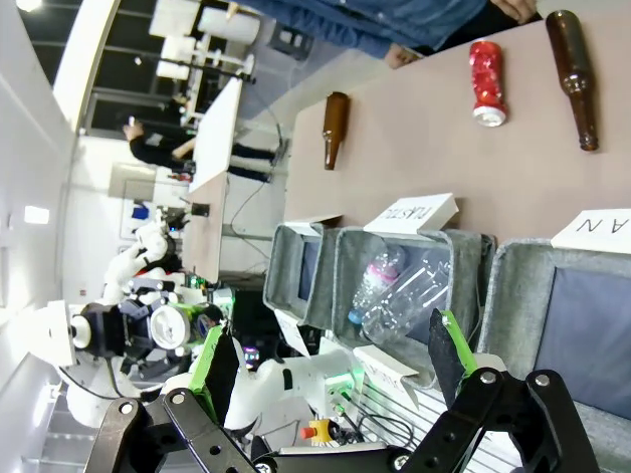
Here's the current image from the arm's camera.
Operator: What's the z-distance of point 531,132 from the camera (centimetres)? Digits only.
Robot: 44.0
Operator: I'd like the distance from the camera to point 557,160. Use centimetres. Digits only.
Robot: 40.4
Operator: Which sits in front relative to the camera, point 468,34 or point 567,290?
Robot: point 567,290
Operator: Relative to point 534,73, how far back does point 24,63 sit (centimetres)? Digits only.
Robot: 173.3
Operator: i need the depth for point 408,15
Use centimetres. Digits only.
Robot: 63.4
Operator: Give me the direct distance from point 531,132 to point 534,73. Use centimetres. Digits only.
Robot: 9.2
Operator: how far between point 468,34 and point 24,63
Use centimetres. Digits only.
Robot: 337.0
